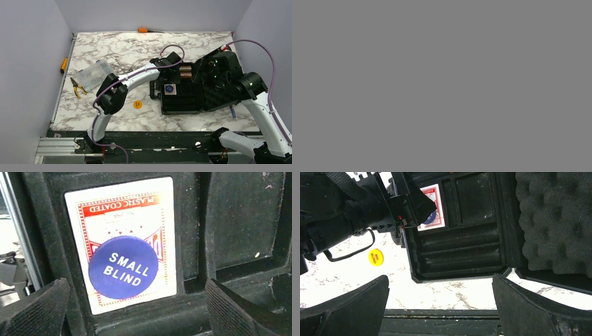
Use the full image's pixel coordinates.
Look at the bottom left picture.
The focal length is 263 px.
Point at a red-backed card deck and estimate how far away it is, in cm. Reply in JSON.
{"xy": [107, 221], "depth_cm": 16.1}
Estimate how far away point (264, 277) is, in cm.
22.6
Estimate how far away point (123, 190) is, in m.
0.156
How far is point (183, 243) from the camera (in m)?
0.205
